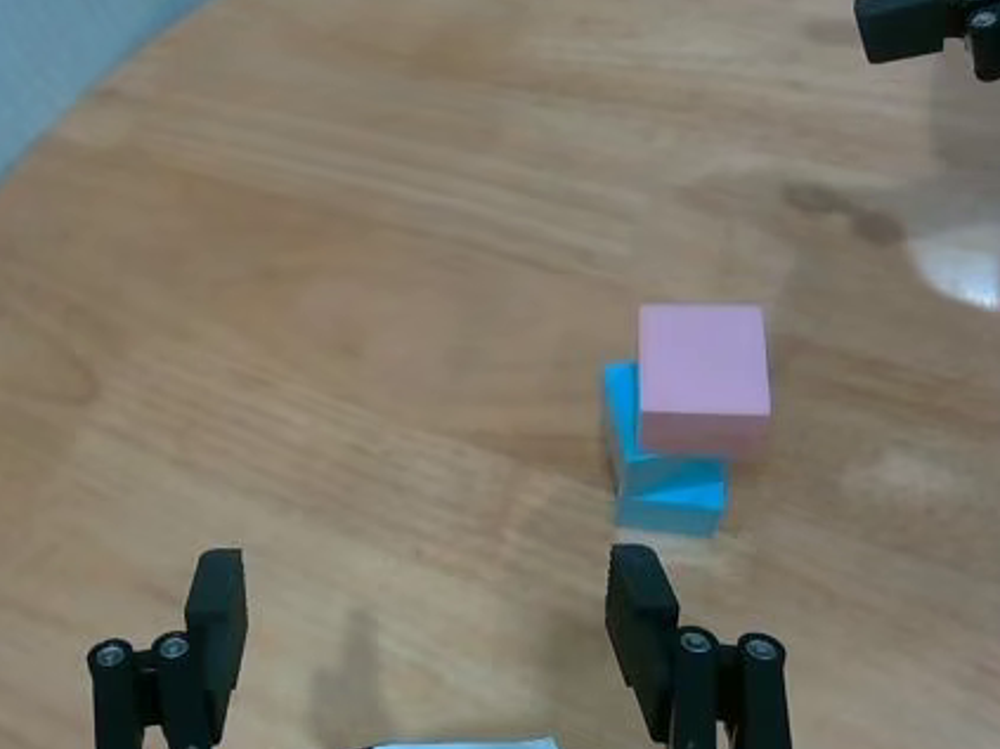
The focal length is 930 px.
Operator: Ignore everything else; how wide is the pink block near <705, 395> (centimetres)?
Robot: Best guess: 3.1 centimeters.
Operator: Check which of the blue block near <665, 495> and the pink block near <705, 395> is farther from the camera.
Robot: That's the blue block.
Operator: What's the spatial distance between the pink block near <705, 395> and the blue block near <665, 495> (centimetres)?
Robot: It's about 5.4 centimeters.
